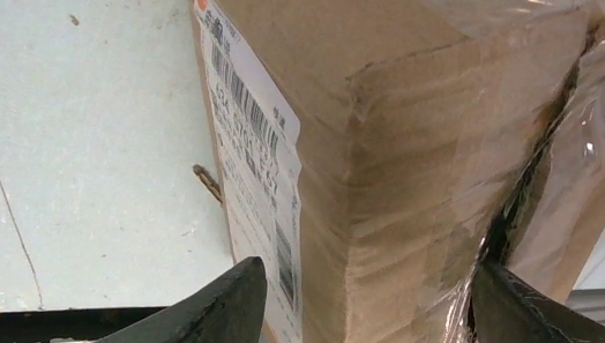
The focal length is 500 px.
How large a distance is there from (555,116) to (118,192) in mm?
173

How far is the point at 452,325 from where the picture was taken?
0.138 m

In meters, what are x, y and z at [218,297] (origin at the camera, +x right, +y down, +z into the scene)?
(-0.018, 0.028, 0.111)

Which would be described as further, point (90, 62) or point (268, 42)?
point (90, 62)

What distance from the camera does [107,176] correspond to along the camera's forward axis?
0.688ft

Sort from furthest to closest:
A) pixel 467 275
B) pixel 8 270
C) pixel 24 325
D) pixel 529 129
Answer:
pixel 24 325 → pixel 8 270 → pixel 467 275 → pixel 529 129

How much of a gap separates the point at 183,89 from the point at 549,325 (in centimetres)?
15.7

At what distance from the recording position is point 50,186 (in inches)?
8.01

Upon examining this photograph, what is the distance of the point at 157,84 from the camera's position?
0.194 metres

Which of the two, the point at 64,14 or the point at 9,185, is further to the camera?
the point at 9,185

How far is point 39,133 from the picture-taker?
19.0 centimetres

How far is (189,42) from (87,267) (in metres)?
0.113

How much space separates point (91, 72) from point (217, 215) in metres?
0.086

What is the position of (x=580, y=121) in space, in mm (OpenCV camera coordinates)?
(65, -12, 109)

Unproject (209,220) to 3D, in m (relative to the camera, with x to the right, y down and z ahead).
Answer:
(-0.043, 0.023, 0.242)

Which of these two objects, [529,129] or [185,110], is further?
[185,110]

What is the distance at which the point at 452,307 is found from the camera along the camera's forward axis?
0.132 m

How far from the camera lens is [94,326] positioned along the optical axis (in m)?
0.256

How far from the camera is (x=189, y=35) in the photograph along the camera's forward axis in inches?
7.39

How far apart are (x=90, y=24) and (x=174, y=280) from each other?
0.431 ft

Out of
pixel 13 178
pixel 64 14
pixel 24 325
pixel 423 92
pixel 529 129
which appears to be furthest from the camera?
pixel 24 325

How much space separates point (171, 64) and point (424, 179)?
0.125 meters

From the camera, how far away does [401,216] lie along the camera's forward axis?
99 millimetres
